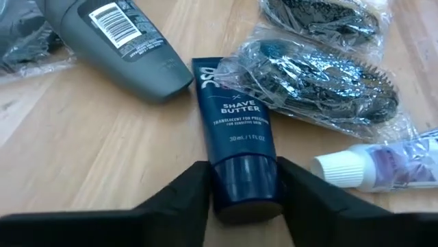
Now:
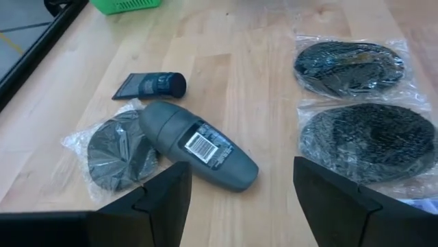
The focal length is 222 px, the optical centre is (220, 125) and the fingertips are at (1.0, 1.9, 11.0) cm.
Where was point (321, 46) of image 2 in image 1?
out of view
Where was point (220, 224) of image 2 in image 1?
[118, 142]
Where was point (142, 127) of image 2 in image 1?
out of view
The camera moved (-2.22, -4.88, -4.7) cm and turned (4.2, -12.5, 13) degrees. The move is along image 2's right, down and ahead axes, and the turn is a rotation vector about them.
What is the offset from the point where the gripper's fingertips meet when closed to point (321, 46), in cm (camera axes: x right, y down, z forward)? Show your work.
Same point in image 1: out of view, so can't triangulate
Depth by eye ≈ 23.8 cm
Right of the camera = (x - centre x) · depth / focal length = (321 - 220) · 23.8 / 222 = 10.8 cm
Down from the camera = (y - centre y) · depth / focal length = (46 - 125) · 23.8 / 222 = -8.5 cm
Offset = (right, down, depth) - fingertips = (10.8, -8.5, 23.8) - (1.0, 1.9, 11.0) = (9.8, -10.4, 12.8) cm
Would the fingertips close on that exact spot? no
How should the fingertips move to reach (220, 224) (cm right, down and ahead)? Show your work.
Same point in image 1: (118, 142)
Lens distortion: small
With the camera's turn undone = (118, 142) rotated by (-4.2, 12.5, -13) degrees = (179, 173)
Parallax in y = 173 - 224 = -51 px
Pixels from centre = 173 - 125 = 48 px
Depth = (focal length · move down - pixels from centre · move ahead) / parallax = (222 · (-4.88) - 48 · (-4.7)) / (-51) = (-1083.36 - (-225.6)) / (-51) = -857.76 / (-51) = 16.8 cm
Right of the camera = (x - centre x) · depth / focal length = (220 - 220) · 16.8 / 222 = 0.0 cm
Down from the camera = (y - centre y) · depth / focal length = (224 - 125) · 16.8 / 222 = 7.5 cm
Offset = (right, down, depth) - fingertips = (0.0, 7.5, 16.8) - (1.0, 1.9, 11.0) = (-1.0, 5.6, 5.8) cm
Would the fingertips close on that exact spot? no
